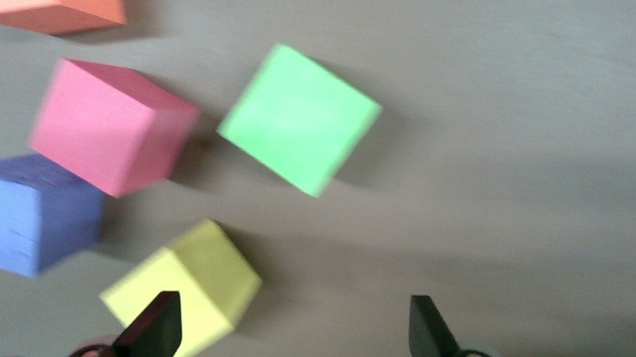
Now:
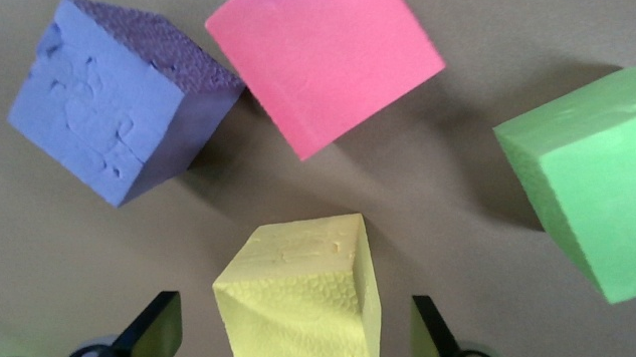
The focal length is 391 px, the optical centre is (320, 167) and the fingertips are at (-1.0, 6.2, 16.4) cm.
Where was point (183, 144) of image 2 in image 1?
[68, 221]
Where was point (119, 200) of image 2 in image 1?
[29, 270]
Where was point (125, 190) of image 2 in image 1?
[30, 262]
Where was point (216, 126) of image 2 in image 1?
[100, 204]
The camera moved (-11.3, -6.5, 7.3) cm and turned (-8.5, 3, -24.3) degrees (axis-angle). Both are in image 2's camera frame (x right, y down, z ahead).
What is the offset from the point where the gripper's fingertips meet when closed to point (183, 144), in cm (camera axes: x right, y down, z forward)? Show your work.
Match in image 1: (68, 221)
Lens distortion: small
With the camera's turn undone = (68, 221) rotated by (8.5, -3, 24.3) degrees = (48, 47)
Disparity in x = 48 - 183 = -135 px
Pixels from centre = 48 - 320 = -272 px
Depth = (focal length * move right - pixels from centre * move ahead) / disparity = (391 * (-11.3) - (-272) * 7.3) / (-135) = (-4418.3 - (-1985.6)) / (-135) = -2432.7 / (-135) = 18.0 cm
Right of the camera = (x - centre x) * depth / focal length = (183 - 320) * 18.0 / 391 = -6.3 cm
Down from the camera = (y - centre y) * depth / focal length = (144 - 167) * 18.0 / 391 = -1.1 cm
From the fingertips = (right, down, depth) - fingertips = (-6.3, -1.1, 18.0) - (-1.0, 6.2, 16.4) = (-5.3, -7.3, 1.6) cm
Between the fingers? no
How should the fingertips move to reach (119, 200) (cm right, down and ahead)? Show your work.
Match in image 1: (29, 270)
Lens distortion: small
With the camera's turn undone = (29, 270) rotated by (8.5, -3, 24.3) degrees = (-8, 78)
Disparity in x = -8 - 119 = -127 px
Pixels from centre = -8 - 320 = -328 px
Depth = (focal length * move right - pixels from centre * move ahead) / disparity = (391 * (-11.3) - (-328) * 7.3) / (-127) = (-4418.3 - (-2394.4)) / (-127) = -2023.9 / (-127) = 15.9 cm
Right of the camera = (x - centre x) * depth / focal length = (119 - 320) * 15.9 / 391 = -8.2 cm
Down from the camera = (y - centre y) * depth / focal length = (200 - 167) * 15.9 / 391 = 1.3 cm
From the fingertips = (right, down, depth) - fingertips = (-8.2, 1.3, 15.9) - (-1.0, 6.2, 16.4) = (-7.2, -4.9, -0.5) cm
Between the fingers? no
